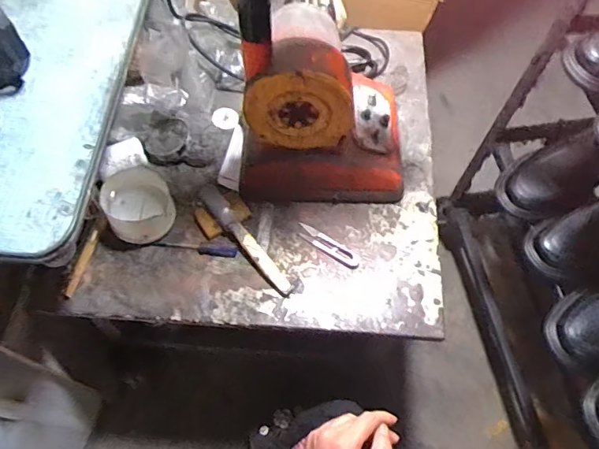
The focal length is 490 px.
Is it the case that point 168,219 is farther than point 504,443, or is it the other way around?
point 504,443

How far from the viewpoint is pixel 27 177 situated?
511mm

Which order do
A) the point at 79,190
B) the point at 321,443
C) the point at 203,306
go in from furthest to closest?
the point at 203,306, the point at 79,190, the point at 321,443

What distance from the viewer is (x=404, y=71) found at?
82.1 cm

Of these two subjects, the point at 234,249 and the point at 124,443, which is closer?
the point at 234,249

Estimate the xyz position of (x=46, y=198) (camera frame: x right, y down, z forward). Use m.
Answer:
(-0.259, -0.026, 0.496)

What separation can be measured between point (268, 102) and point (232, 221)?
184 millimetres

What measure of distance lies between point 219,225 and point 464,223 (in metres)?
0.555

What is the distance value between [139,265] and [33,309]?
0.148m

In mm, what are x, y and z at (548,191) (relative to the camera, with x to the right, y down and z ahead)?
(367, -49, 713)

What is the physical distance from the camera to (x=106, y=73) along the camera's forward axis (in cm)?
59.2

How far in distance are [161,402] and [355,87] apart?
0.689 metres

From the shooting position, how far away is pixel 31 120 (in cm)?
55.2

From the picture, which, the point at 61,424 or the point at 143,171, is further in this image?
the point at 61,424

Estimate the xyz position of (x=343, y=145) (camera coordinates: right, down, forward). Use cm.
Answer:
(5.8, -10.5, 64.4)

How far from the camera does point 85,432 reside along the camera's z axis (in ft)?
2.863

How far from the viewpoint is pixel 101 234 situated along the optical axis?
2.196 feet

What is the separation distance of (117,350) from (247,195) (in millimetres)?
436

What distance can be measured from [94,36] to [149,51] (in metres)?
0.116

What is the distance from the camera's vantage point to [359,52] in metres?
0.841

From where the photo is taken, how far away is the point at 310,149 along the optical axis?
650 mm

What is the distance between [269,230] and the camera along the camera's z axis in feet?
2.304

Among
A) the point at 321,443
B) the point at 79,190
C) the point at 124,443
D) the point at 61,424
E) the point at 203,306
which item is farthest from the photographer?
the point at 124,443
